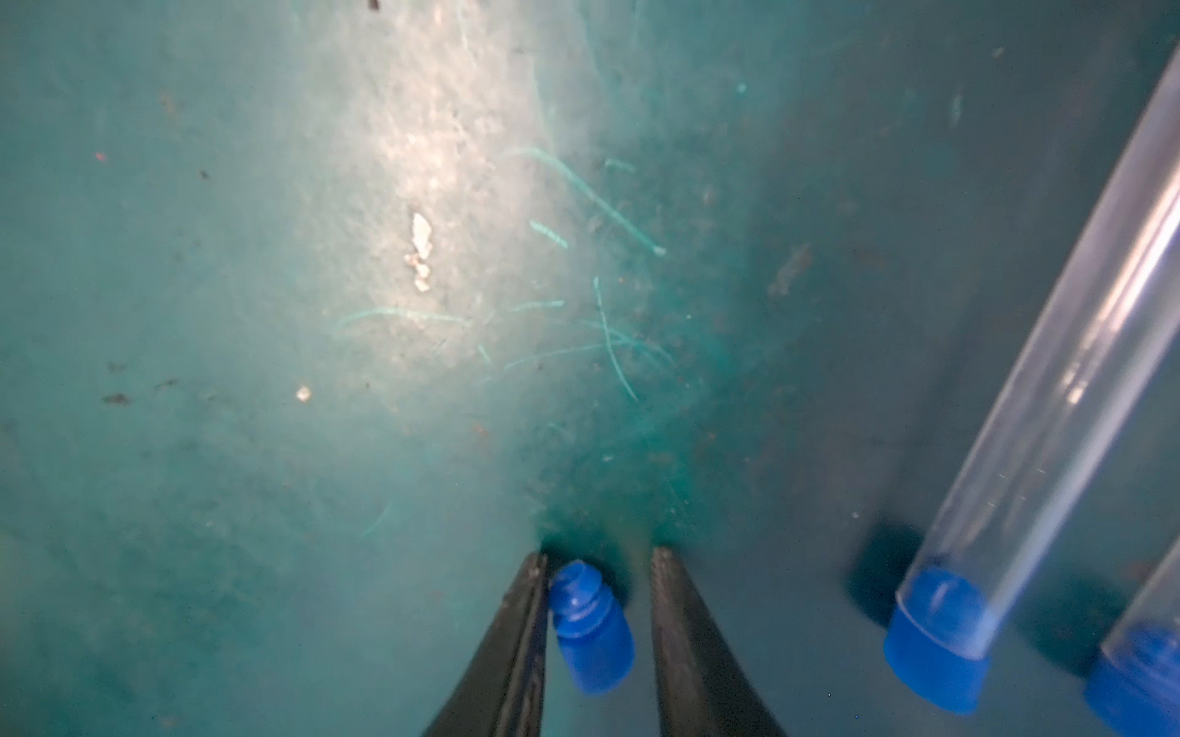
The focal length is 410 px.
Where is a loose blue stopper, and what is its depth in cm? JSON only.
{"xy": [590, 631], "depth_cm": 8.9}
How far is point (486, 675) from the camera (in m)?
0.07
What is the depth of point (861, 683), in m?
0.10
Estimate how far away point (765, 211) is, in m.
0.08
